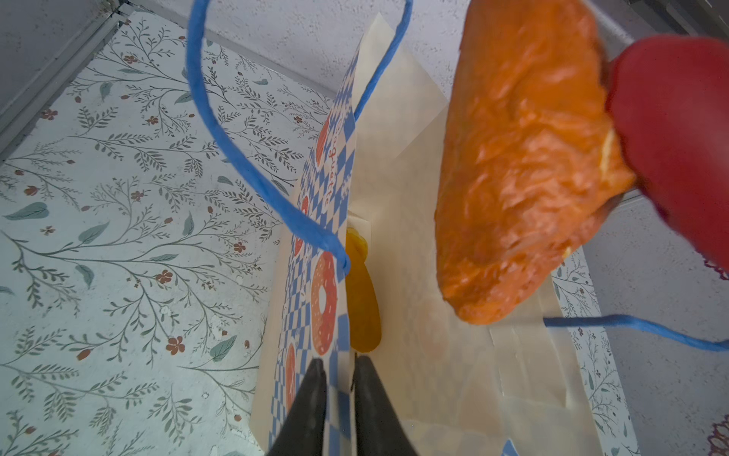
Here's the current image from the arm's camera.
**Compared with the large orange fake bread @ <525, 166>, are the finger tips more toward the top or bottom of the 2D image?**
bottom

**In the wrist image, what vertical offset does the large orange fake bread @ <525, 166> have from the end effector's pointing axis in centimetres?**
up 6.6

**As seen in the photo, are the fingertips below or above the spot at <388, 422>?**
above

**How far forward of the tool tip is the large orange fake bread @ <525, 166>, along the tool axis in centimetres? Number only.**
2.3

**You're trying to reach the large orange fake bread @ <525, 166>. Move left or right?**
right

